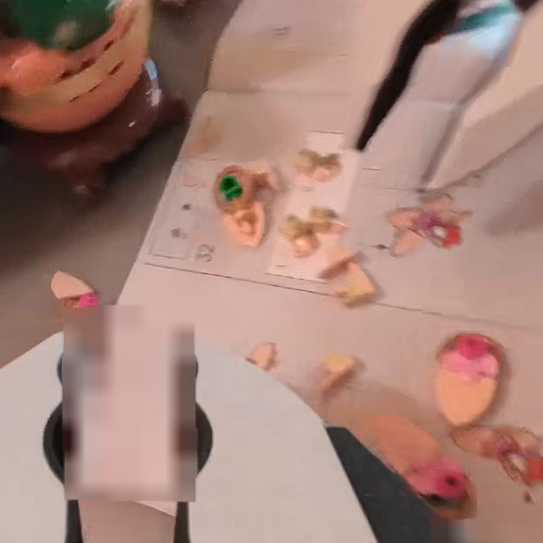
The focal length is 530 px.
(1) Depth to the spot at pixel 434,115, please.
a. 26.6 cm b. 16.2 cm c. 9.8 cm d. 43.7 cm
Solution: a
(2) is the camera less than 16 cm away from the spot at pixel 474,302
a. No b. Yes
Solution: a
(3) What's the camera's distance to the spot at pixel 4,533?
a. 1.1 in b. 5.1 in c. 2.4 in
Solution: c
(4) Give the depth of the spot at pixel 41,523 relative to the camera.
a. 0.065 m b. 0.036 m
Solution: a
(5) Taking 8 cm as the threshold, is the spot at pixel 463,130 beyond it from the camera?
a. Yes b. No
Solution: a
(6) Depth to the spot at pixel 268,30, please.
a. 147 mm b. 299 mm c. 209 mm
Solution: b
